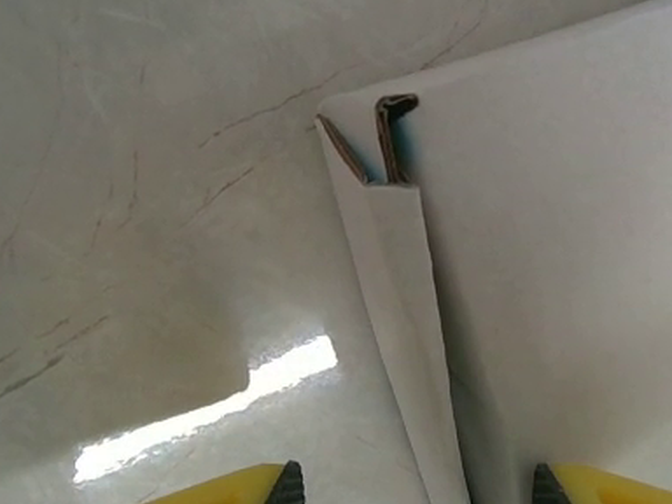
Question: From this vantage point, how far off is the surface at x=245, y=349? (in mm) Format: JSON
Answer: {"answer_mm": 105}

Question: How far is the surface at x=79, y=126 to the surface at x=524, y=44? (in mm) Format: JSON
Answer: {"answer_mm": 60}

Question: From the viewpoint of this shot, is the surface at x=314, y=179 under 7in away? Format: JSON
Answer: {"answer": true}

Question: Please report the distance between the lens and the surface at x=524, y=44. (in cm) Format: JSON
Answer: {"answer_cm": 10}

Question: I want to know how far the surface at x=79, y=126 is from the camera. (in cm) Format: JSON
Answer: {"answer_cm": 9}

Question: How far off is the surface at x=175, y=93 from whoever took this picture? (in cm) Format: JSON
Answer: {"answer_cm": 9}

